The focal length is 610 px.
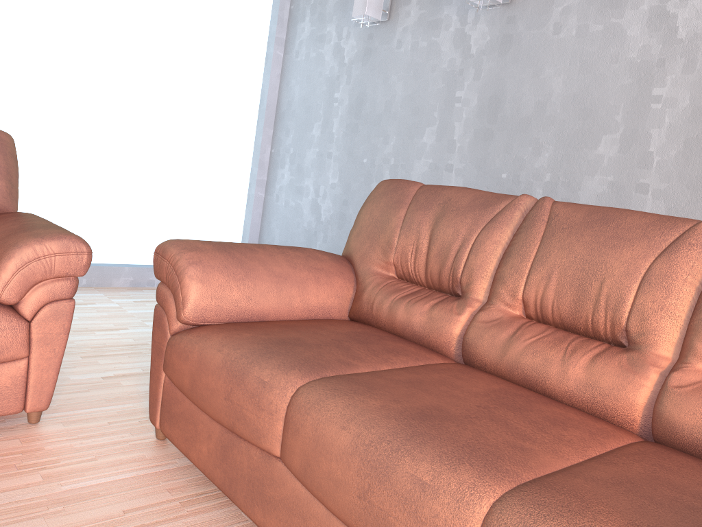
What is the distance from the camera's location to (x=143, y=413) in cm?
217

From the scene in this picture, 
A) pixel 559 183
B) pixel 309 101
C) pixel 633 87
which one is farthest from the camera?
pixel 309 101

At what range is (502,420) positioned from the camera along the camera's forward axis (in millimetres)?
1321

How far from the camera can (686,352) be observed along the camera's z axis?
4.63ft

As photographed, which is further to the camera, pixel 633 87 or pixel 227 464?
pixel 633 87

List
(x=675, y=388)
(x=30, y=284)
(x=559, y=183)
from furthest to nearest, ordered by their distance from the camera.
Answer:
(x=559, y=183)
(x=30, y=284)
(x=675, y=388)

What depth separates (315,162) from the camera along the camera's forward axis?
4197 millimetres

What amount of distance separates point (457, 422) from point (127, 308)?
9.03ft

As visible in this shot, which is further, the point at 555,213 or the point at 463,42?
the point at 463,42

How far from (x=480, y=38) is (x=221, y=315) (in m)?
2.16

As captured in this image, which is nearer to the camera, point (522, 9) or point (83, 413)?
point (83, 413)

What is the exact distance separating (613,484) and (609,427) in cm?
34

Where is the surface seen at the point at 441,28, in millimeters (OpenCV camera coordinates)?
(501, -1306, 3382)

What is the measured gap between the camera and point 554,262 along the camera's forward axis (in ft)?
5.54

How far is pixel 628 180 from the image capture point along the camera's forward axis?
8.45 ft

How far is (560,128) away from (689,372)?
170cm

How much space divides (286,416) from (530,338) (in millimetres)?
689

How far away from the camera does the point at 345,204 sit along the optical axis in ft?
13.0

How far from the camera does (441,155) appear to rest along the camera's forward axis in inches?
132

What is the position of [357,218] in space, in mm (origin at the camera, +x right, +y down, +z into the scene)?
(25, -174, 2356)

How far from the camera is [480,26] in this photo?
3179 mm

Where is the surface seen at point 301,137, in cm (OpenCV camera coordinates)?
(-35, -90, 433)

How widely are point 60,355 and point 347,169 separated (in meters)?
2.37
